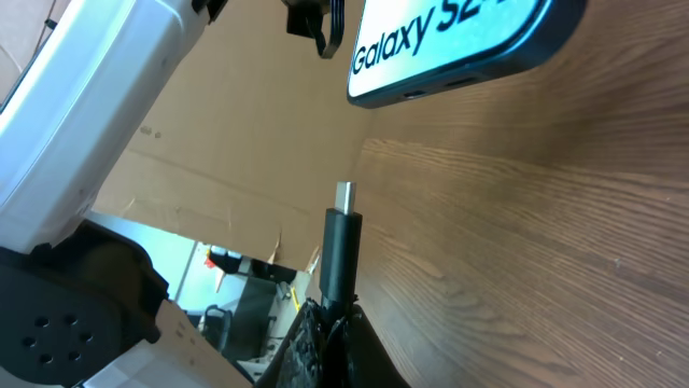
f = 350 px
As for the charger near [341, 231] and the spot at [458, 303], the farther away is the spot at [458, 303].
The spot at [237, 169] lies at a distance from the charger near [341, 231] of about 76 cm.
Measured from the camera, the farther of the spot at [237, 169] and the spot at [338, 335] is the spot at [237, 169].
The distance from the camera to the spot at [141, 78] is 20 cm.
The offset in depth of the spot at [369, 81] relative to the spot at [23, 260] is -10 cm.
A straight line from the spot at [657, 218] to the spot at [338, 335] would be 30 cm long.
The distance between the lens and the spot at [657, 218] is 26 cm.
